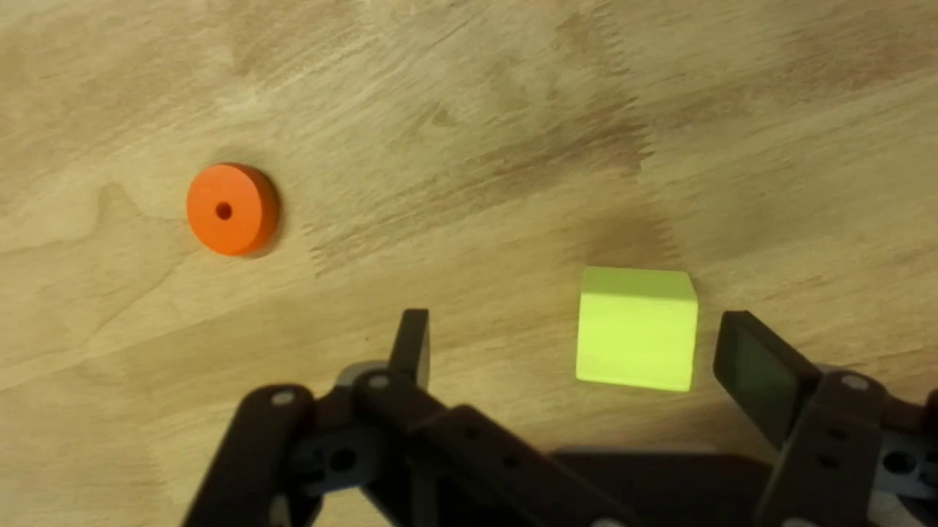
The yellow-green cube @ [637, 329]: how wide? Probably around 3 centimeters.
Please tell me the depth of the yellow-green cube @ [637, 329] as seen from the camera. The camera is 16 centimeters from the yellow-green cube @ [637, 329].
